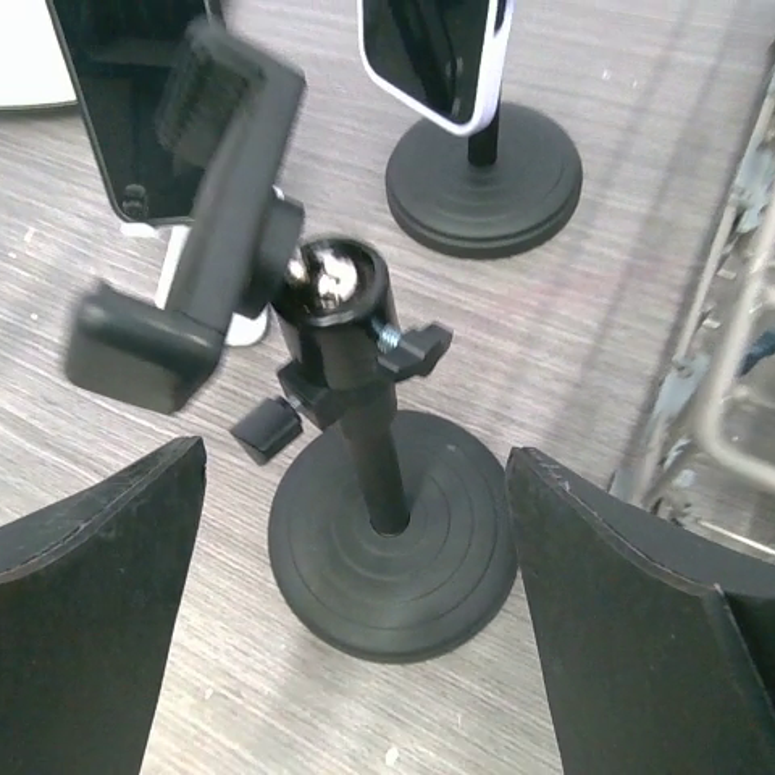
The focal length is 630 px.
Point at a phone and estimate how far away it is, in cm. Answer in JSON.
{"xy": [431, 52], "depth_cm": 24.7}
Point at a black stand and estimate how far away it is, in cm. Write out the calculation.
Position in the image: (493, 194)
Edge pixels: (390, 204), (581, 164)
Span in pixels = sqrt((581 - 390)^2 + (204 - 164)^2) = 195 px
True span: about 10.8 cm
Depth = focal length * true span / span in pixels = 630 * 10.8 / 195 = 34.9 cm
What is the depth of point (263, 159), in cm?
12.1
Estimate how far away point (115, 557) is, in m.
0.098
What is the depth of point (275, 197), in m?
0.126
